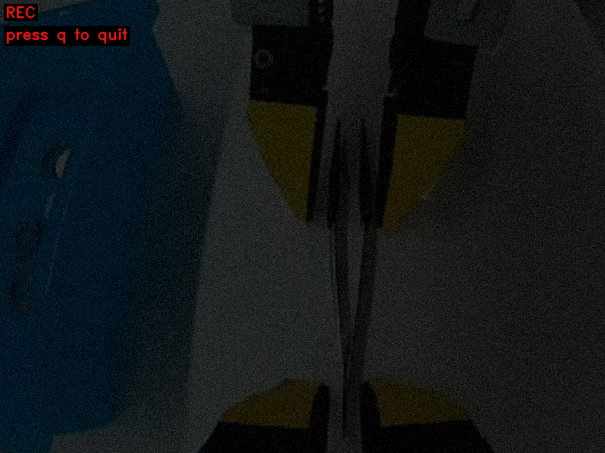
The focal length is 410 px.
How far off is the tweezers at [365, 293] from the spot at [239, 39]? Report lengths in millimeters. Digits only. 140
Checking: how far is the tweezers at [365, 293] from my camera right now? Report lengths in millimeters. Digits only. 140
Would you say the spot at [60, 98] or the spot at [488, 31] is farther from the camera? spot at [60, 98]
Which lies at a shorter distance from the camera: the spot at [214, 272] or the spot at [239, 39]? spot at [214, 272]
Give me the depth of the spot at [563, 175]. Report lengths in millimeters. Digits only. 149
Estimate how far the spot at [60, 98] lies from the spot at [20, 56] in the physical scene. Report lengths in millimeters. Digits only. 34
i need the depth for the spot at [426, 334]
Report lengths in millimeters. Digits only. 132
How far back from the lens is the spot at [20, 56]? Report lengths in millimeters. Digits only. 157
